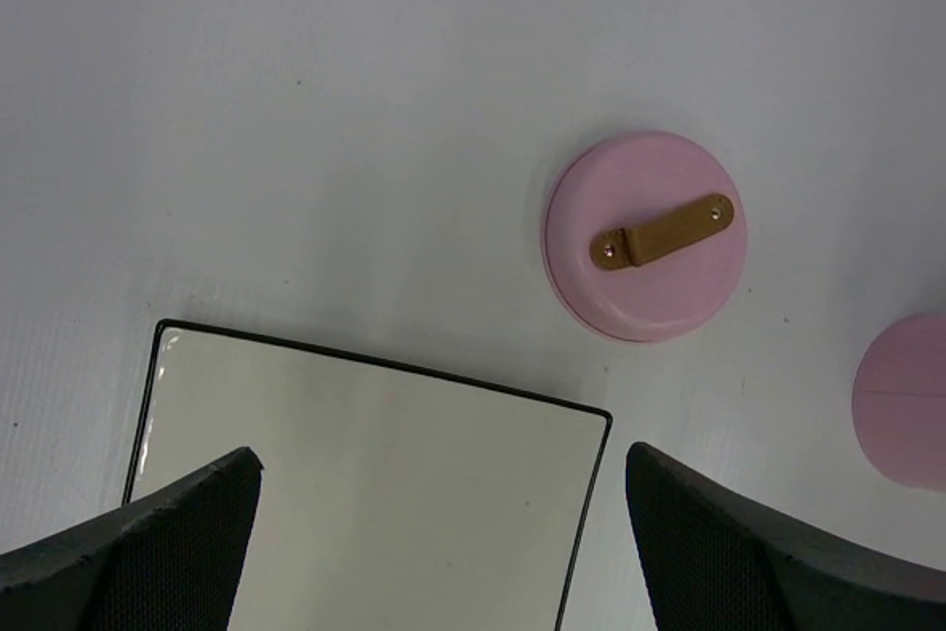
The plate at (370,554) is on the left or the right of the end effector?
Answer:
left
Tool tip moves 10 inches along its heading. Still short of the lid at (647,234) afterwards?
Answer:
Nope
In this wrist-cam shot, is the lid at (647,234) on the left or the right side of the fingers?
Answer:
right
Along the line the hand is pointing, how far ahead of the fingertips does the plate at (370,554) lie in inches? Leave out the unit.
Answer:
1.9
